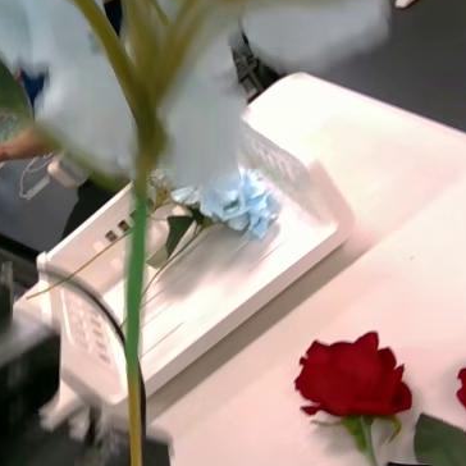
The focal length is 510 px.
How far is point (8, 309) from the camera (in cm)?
19.5
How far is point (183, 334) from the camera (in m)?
0.62
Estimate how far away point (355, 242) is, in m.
0.57
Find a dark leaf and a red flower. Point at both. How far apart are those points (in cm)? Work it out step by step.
Dark leaf: pixel (455, 458), depth ~ 35.7 cm
Red flower: pixel (342, 379), depth ~ 40.6 cm
Offset in the image plane ~ 7.8 cm
Depth offset = 40.6 - 35.7 = 4.9 cm
Straight-line distance = sqrt(offset in the image plane**2 + depth offset**2) = sqrt(7.8**2 + 4.9**2) = 9.2 cm
